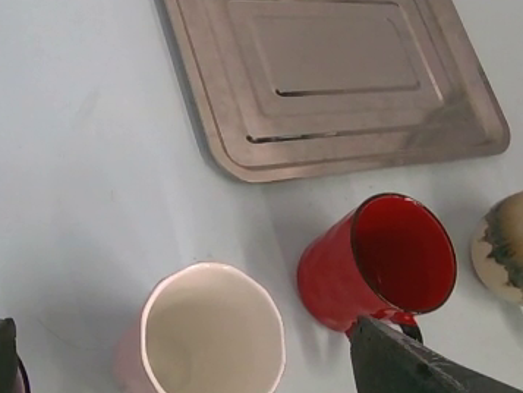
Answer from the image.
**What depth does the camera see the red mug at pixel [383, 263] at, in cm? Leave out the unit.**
46.3

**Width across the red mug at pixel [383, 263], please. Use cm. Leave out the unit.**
9.4

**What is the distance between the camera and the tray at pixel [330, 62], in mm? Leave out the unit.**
552

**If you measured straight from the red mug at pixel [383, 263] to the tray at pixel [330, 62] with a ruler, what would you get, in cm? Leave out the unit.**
21.5

